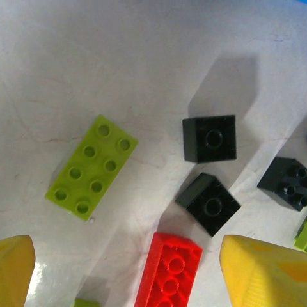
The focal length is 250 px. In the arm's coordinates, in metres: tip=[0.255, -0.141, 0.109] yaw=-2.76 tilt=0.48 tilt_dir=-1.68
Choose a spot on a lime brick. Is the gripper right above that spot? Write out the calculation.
Lime brick: pixel (91, 167)
Spot straight below the gripper: (99, 205)
Offset right in the picture ~ -0.005 m
Offset up in the picture ~ 0.025 m
Picture right, in the arm's axes = (cos(yaw), sin(yaw)) = (cos(-2.76), sin(-2.76)) = (-0.928, -0.372)
Picture up, in the arm's axes = (-sin(yaw), cos(yaw)) = (0.372, -0.928)
Move = offset right * picture right + offset up * picture up = -0.005 * (-0.928, -0.372) + 0.025 * (0.372, -0.928) = (0.014, -0.021) m
Goal = tip + move = (0.255, -0.141) + (0.014, -0.021) = (0.269, -0.162) m
Distance to move = sqrt(0.014**2 + (-0.021)**2) = 0.025 m
Lined up (within 0.02 m)? 0.025 >= 0.02, so no
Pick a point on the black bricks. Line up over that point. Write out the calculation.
Black bricks: pixel (210, 138)
Spot straight below the gripper: (99, 205)
Offset right in the picture ~ 0.075 m
Offset up in the picture ~ 0.043 m
Picture right, in the arm's axes = (cos(yaw), sin(yaw)) = (cos(-2.76), sin(-2.76)) = (-0.928, -0.372)
Picture up, in the arm's axes = (-sin(yaw), cos(yaw)) = (0.372, -0.928)
Move = offset right * picture right + offset up * picture up = 0.075 * (-0.928, -0.372) + 0.043 * (0.372, -0.928) = (-0.054, -0.068) m
Goal = tip + move = (0.255, -0.141) + (-0.054, -0.068) = (0.201, -0.209) m
Distance to move = sqrt((-0.054)**2 + (-0.068)**2) = 0.087 m
Lined up to begin with (within 0.02 m)? 0.087 >= 0.02, so no
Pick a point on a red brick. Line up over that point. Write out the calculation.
Red brick: pixel (170, 272)
Spot straight below the gripper: (99, 205)
Offset right in the picture ~ 0.048 m
Offset up in the picture ~ -0.050 m
Picture right, in the arm's axes = (cos(yaw), sin(yaw)) = (cos(-2.76), sin(-2.76)) = (-0.928, -0.372)
Picture up, in the arm's axes = (-sin(yaw), cos(yaw)) = (0.372, -0.928)
Move = offset right * picture right + offset up * picture up = 0.048 * (-0.928, -0.372) + (-0.050) * (0.372, -0.928) = (-0.063, 0.029) m
Goal = tip + move = (0.255, -0.141) + (-0.063, 0.029) = (0.192, -0.112) m
Distance to move = sqrt((-0.063)**2 + 0.029**2) = 0.069 m
Lined up to begin with (within 0.02 m)? 0.069 >= 0.02, so no
